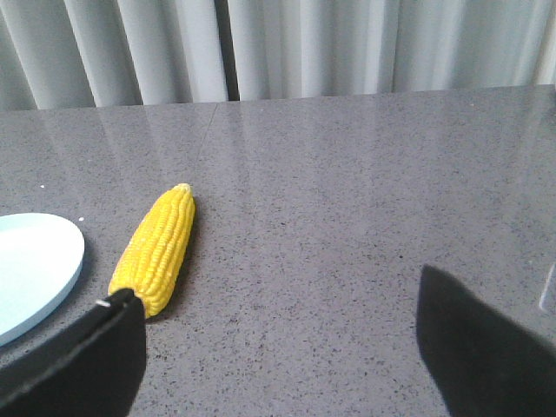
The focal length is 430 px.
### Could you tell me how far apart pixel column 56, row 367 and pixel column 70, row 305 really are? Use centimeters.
Estimated: 34.4 centimeters.

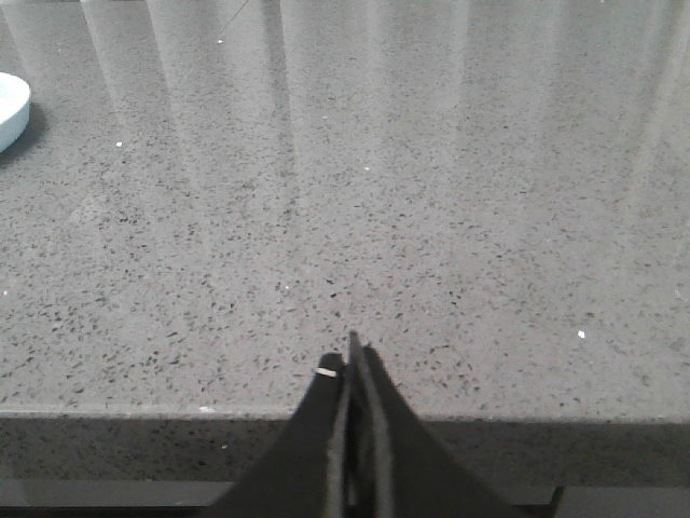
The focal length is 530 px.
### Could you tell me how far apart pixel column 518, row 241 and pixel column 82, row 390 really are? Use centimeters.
Estimated: 18.1 centimeters.

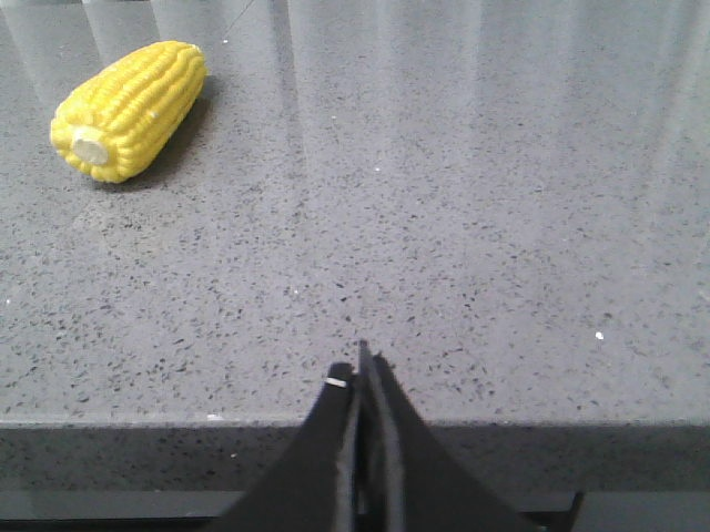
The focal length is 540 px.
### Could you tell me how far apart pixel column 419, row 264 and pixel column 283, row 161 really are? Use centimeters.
Estimated: 12.1 centimeters.

